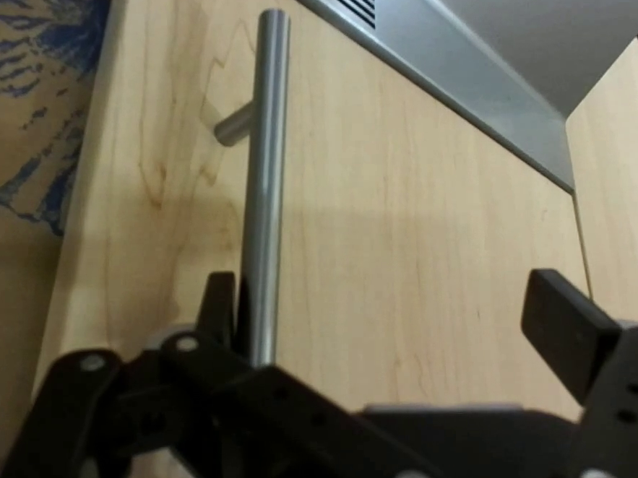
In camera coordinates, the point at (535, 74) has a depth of 0.407 m.
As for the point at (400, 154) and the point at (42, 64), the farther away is the point at (400, 154).
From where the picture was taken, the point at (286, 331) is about 0.192 m away.
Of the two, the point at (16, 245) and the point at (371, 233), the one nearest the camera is the point at (16, 245).
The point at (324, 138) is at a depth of 0.236 m.
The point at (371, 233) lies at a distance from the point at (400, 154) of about 0.057 m.
